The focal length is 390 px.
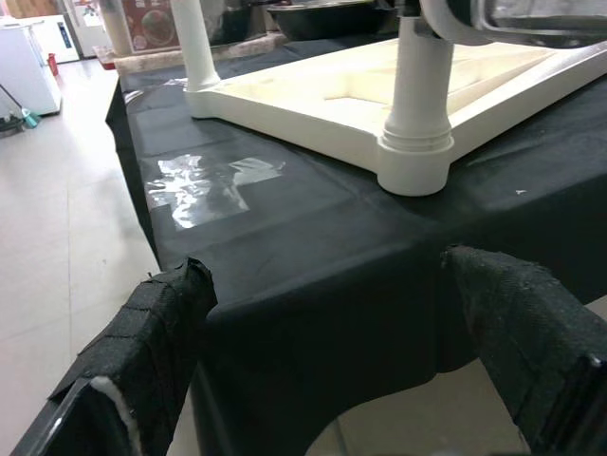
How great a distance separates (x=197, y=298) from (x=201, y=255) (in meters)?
0.134

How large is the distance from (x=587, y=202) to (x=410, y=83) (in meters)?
0.146

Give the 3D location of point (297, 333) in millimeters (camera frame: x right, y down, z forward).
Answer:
(-4, 52, 188)

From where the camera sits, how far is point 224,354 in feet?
0.586

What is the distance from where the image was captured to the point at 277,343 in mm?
186

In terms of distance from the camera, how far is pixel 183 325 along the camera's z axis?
0.271 feet

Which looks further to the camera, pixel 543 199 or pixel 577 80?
pixel 577 80

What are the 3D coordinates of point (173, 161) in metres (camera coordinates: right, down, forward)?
(-0.124, -0.060, 0.357)

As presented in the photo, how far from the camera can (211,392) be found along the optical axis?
0.182 m

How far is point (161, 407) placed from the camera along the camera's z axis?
0.073 m

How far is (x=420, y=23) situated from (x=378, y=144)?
0.260 ft

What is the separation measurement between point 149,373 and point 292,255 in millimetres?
150

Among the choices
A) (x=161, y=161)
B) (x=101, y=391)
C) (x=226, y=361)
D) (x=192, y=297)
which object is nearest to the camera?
(x=101, y=391)

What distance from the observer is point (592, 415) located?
61 mm

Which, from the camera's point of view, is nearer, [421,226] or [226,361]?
[226,361]

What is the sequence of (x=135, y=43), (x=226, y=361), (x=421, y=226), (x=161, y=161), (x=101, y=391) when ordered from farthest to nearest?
(x=135, y=43)
(x=161, y=161)
(x=421, y=226)
(x=226, y=361)
(x=101, y=391)

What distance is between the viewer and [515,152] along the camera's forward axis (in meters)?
0.308

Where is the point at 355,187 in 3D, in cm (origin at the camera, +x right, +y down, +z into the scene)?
(3.6, -2.8, 27.9)

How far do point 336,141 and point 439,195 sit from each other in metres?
0.098

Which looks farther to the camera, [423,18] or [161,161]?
[161,161]

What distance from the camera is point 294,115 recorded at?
346 mm

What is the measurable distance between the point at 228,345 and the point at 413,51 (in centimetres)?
19.3

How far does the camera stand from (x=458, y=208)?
0.795 feet
